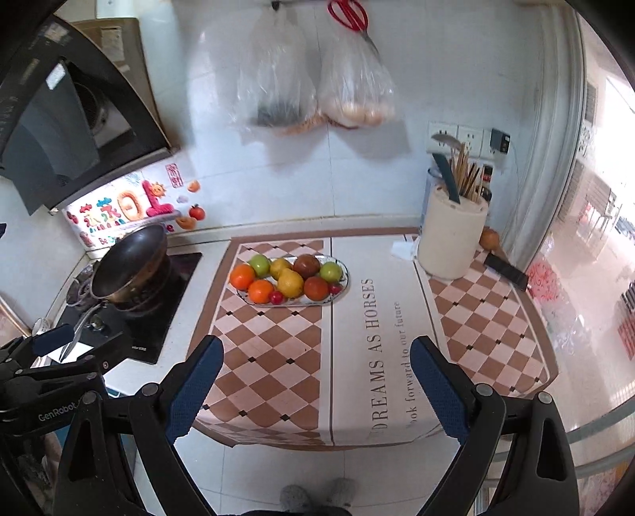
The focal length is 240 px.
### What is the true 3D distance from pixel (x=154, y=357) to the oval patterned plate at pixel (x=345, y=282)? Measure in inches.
They're about 20.4 inches apart.

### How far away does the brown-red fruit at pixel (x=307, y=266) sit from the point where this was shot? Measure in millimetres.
Depth: 581 millimetres.

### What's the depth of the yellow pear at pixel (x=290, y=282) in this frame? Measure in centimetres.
Its depth is about 55.0 centimetres.

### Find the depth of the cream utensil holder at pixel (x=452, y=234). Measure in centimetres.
Looks like 48.8 centimetres.

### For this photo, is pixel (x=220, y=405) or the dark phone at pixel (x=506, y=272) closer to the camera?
That's pixel (x=220, y=405).

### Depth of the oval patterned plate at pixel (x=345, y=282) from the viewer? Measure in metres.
I'd say 0.580 metres.

